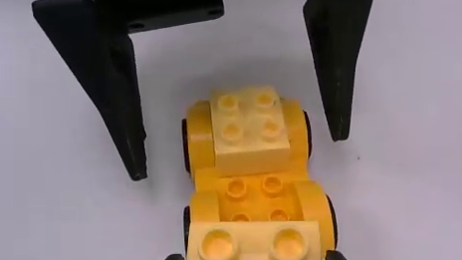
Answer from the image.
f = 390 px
Report the depth value at the pale yellow block at (248,120).
A) 70.1 cm B) 34.4 cm C) 16.8 cm
Answer:
C)
To grasp the pale yellow block at (248,120), what opening width is needed?
A) 6.6 cm B) 3.1 cm C) 1.4 cm D) 14.2 cm
Answer:
B)
